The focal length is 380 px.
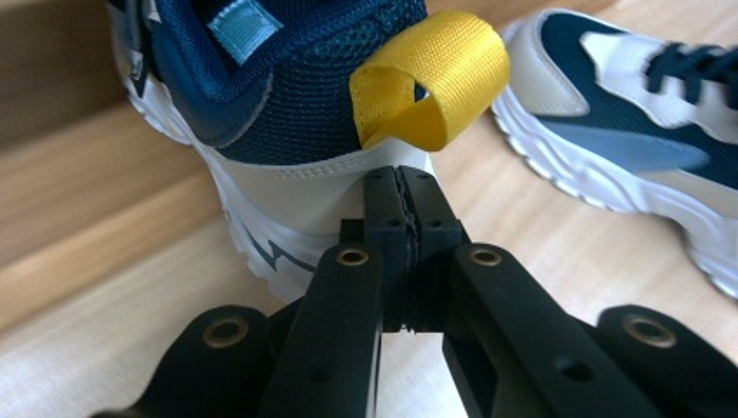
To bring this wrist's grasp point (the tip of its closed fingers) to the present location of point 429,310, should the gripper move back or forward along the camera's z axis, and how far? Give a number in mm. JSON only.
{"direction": "back", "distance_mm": 19}

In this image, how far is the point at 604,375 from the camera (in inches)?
1.95

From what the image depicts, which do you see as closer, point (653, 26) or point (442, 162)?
point (442, 162)

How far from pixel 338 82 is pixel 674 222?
0.214 meters

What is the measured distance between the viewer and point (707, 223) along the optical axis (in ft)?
0.592

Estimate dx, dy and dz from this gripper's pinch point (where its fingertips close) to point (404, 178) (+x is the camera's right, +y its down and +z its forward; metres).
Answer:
(0.006, -0.005, 0.007)

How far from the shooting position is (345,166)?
0.109 m

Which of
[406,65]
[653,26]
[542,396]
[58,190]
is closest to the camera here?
[542,396]

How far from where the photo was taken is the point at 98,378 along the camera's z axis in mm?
140

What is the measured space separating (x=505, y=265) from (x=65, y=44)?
239mm

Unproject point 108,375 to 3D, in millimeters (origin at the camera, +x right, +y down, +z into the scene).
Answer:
(-98, 62, 141)

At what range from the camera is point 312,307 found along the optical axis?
0.063m

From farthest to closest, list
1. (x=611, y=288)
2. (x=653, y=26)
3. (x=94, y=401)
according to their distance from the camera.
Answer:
(x=653, y=26) > (x=611, y=288) > (x=94, y=401)

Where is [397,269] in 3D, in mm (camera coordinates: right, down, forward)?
(6, 13, 85)

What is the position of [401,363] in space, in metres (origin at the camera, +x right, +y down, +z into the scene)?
(0.013, 0.064, 0.158)

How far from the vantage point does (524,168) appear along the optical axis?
20.9 cm

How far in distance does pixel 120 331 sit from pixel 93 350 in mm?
11

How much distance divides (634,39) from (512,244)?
11.9 cm

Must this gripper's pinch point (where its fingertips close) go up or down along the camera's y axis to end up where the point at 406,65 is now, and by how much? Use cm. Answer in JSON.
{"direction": "up", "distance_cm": 2.7}

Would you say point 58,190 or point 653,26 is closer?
point 58,190

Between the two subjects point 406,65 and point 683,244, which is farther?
point 683,244

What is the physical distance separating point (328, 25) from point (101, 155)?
142 millimetres

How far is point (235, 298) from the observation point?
0.522 feet

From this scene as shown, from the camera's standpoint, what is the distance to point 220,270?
0.163 metres

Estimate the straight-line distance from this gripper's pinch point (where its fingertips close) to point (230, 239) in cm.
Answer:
9.2

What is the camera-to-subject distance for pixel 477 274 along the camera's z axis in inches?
2.83

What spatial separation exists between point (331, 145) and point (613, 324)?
0.074 metres
